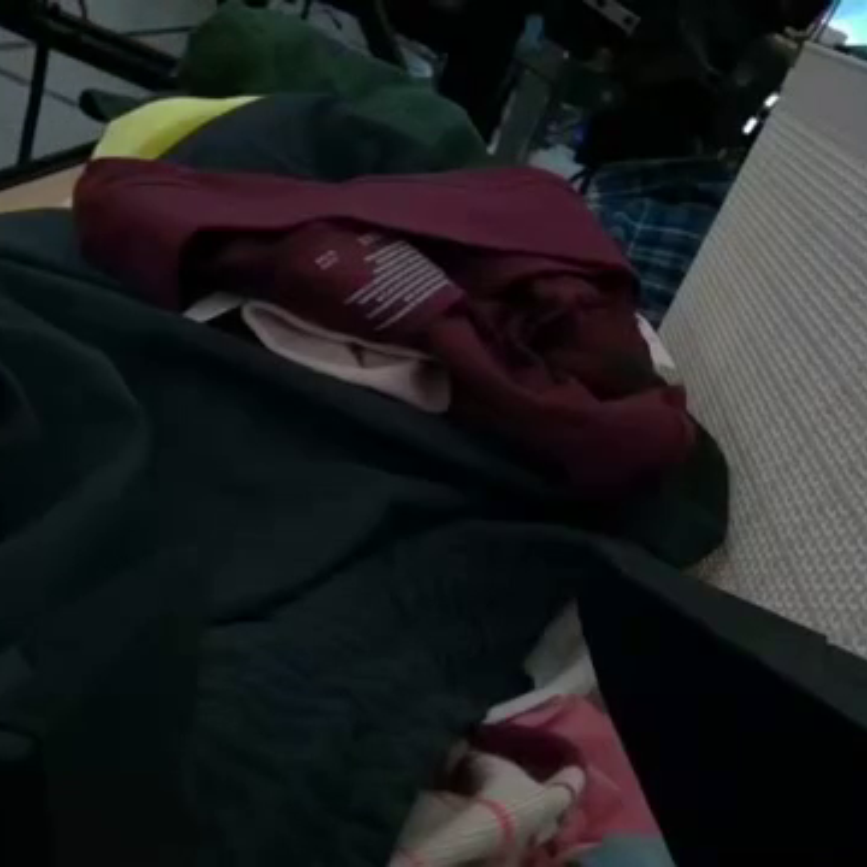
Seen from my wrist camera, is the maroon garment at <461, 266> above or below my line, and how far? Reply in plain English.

Offset is 14 mm up.

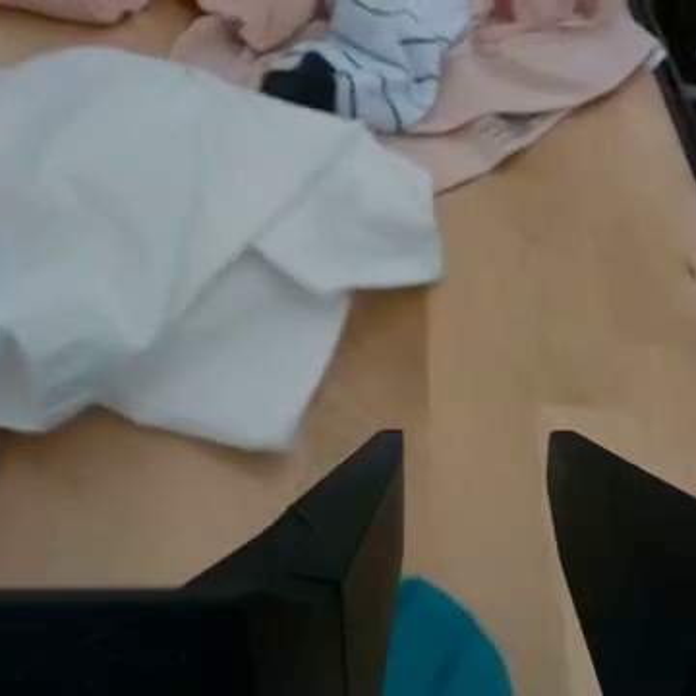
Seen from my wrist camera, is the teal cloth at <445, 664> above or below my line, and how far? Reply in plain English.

Offset is 80 mm down.

